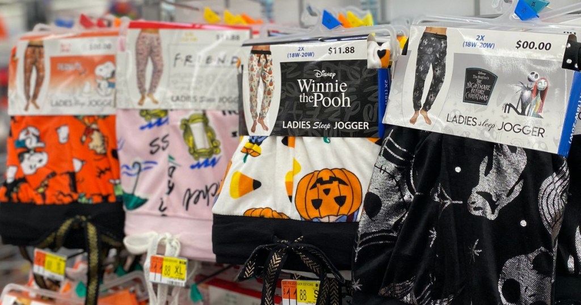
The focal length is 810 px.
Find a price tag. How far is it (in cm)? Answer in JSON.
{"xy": [299, 292], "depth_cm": 115.8}
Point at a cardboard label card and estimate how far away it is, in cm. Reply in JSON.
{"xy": [309, 90], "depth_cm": 114.2}
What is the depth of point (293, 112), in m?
1.150
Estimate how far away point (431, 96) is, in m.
1.056
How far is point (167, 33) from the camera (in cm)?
136.4
